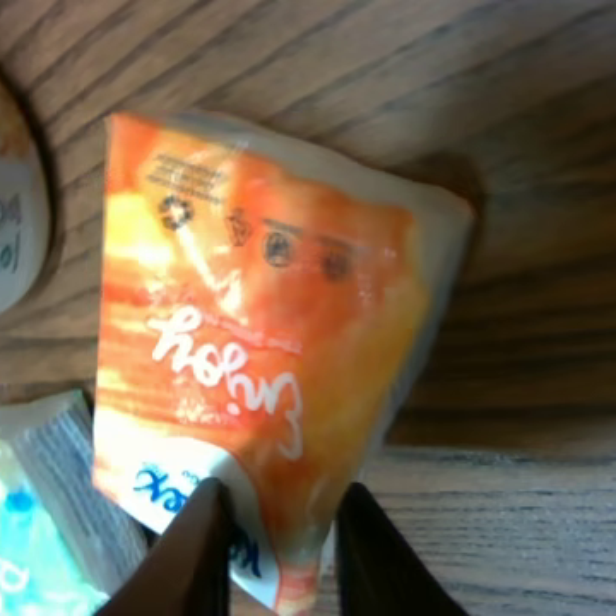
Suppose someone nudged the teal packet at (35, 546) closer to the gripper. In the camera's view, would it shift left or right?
right
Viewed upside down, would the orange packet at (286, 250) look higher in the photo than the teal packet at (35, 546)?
no
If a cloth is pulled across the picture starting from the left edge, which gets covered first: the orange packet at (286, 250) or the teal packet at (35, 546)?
the teal packet
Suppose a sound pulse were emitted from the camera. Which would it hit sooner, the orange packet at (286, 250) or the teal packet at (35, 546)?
the orange packet
